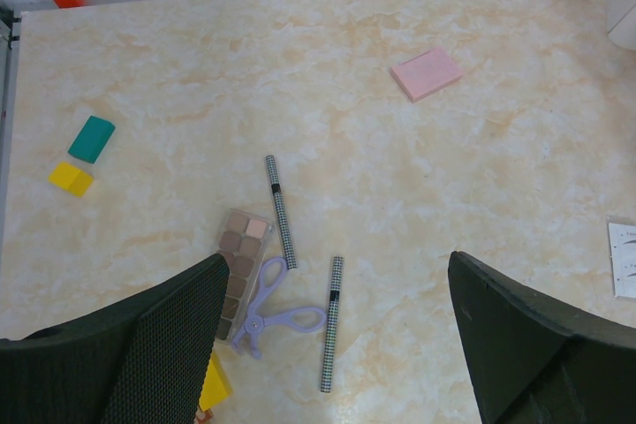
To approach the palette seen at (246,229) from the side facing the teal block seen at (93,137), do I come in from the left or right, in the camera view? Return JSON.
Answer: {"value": "left"}
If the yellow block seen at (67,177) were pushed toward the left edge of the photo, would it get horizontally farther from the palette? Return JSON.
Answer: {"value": "yes"}
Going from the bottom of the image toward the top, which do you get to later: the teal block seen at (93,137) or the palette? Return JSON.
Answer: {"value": "the teal block"}
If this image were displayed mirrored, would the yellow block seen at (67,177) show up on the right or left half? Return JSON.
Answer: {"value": "right"}
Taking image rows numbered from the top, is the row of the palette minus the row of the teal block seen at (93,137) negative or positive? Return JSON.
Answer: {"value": "positive"}
